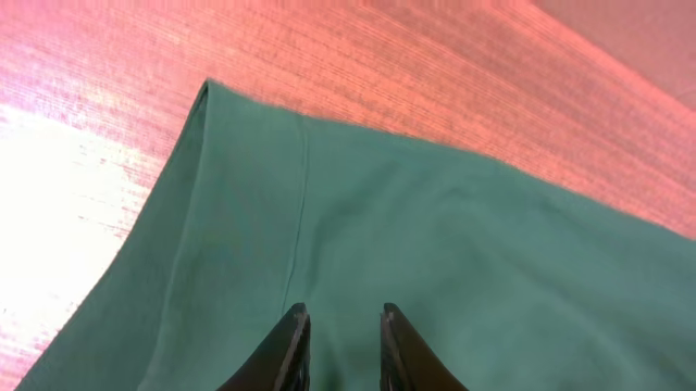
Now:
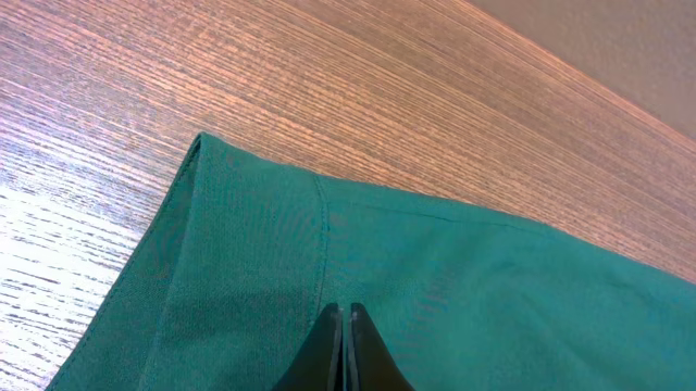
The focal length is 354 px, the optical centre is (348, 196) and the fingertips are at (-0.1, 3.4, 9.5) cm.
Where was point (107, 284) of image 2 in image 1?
[142, 198]
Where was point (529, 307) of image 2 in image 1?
[474, 225]
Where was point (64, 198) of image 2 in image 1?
[104, 133]
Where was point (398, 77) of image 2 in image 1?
[376, 30]
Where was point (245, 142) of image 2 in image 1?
[242, 89]
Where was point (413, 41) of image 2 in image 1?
out of view
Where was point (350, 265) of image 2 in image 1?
[325, 194]
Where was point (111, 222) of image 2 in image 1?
[141, 152]
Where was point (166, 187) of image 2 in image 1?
[180, 127]
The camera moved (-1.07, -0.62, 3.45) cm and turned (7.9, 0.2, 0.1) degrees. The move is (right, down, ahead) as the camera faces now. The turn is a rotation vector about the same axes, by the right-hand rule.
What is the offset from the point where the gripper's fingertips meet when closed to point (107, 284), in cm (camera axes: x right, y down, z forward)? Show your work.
Same point in image 1: (142, 198)
Lens distortion: small
With the camera's turn undone = (142, 198) rotated by (-7.9, -0.2, -0.1) degrees = (138, 248)
Parallax in y = 248 - 284 = -36 px
Pixels from centre = 248 - 196 = 52 px
Depth = (focal length · move down - pixels from centre · move ahead) / parallax = (354 · (-0.62) - 52 · 3.45) / (-36) = (-219.48 - 179.4) / (-36) = -398.88 / (-36) = 11.1 cm
Right of the camera = (x - centre x) · depth / focal length = (107 - 348) · 11.1 / 354 = -7.6 cm
Down from the camera = (y - centre y) · depth / focal length = (284 - 196) · 11.1 / 354 = 2.8 cm
Offset = (right, down, depth) - fingertips = (-7.6, 2.8, 11.1) - (-0.1, 3.4, 9.5) = (-7.5, -0.6, 1.6) cm
Would closing now pinch that exact spot? no
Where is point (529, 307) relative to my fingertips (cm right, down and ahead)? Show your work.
Same point in image 1: (474, 225)
Lens distortion: small
With the camera's turn undone = (474, 225) rotated by (-7.9, -0.2, -0.1) degrees = (475, 275)
Parallax in x = 475 - 529 = -54 px
Pixels from centre = 475 - 348 = 127 px
Depth = (focal length · move right - pixels from centre · move ahead) / parallax = (354 · (-1.07) - 127 · 3.45) / (-54) = (-378.78 - 438.15) / (-54) = -816.93 / (-54) = 15.1 cm
Right of the camera = (x - centre x) · depth / focal length = (529 - 348) · 15.1 / 354 = 7.7 cm
Down from the camera = (y - centre y) · depth / focal length = (307 - 196) · 15.1 / 354 = 4.7 cm
Offset = (right, down, depth) - fingertips = (7.7, 4.7, 15.1) - (-0.1, 3.4, 9.5) = (7.8, 1.3, 5.6) cm
Would closing now pinch that exact spot? no
